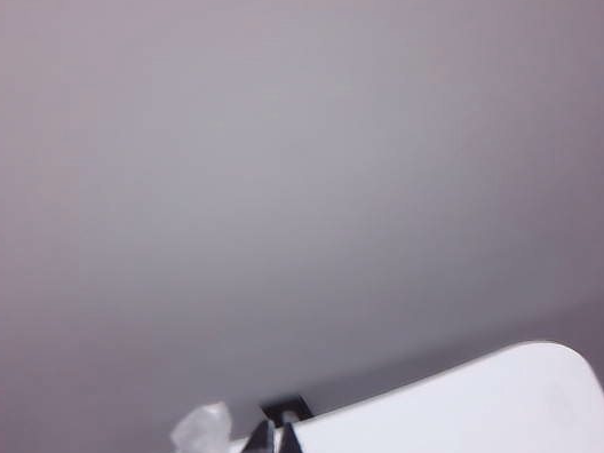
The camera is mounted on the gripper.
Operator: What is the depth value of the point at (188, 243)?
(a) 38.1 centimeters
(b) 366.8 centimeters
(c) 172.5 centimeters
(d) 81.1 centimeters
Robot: d
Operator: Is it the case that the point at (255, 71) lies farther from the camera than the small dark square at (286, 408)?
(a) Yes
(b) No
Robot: b
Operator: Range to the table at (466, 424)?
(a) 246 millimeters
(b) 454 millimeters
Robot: b
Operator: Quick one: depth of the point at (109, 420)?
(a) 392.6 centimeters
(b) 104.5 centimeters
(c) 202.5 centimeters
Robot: b
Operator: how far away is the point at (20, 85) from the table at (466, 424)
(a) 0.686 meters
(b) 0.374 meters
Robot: a
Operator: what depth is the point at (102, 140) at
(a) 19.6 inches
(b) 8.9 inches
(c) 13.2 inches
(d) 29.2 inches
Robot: d
